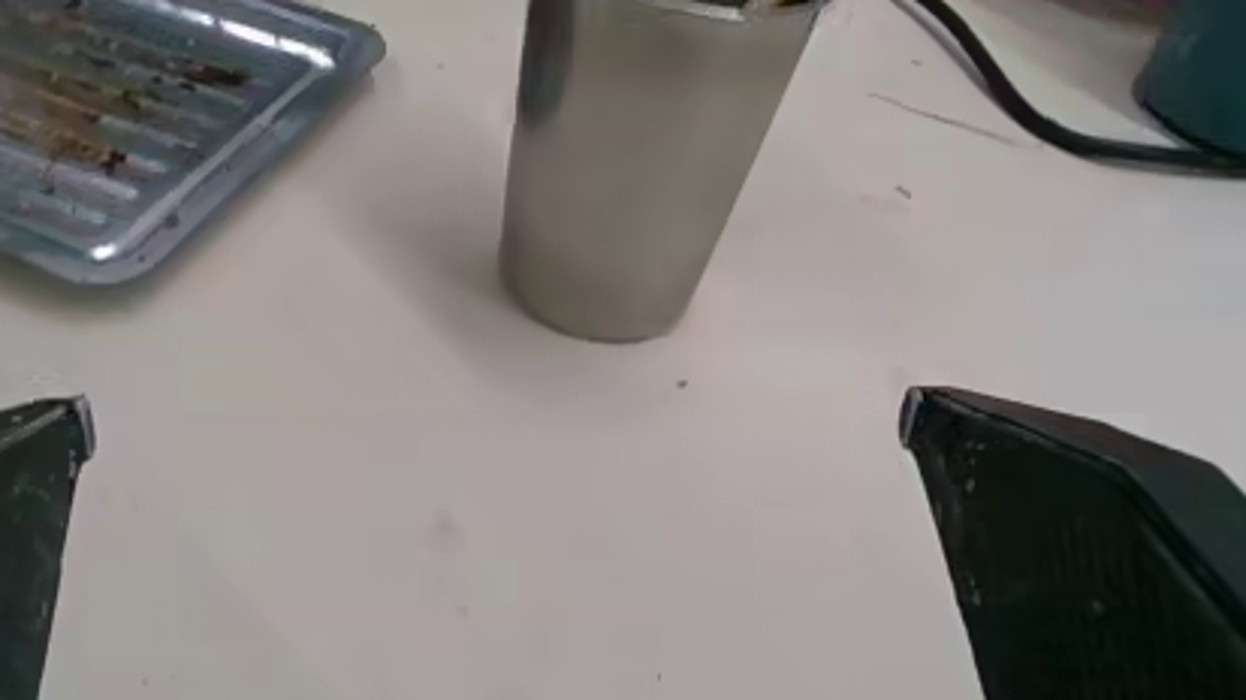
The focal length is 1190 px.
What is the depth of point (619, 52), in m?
0.229
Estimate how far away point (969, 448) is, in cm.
9.6
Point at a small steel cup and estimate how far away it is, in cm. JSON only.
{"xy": [641, 107], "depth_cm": 23.6}
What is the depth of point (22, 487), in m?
0.090
